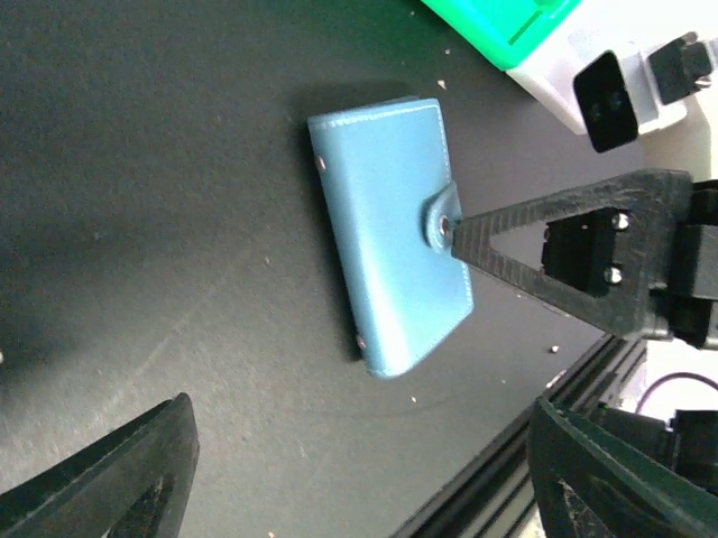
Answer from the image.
How far away does the surface at [666, 76] sit from the point where this was shot, in cm? 17.9
How far away does the surface at [690, 358] sit from the point where this was shot, in cm? 64.5
How far away does the surface at [637, 378] sit from the point where this was shot, in cm? 60.6
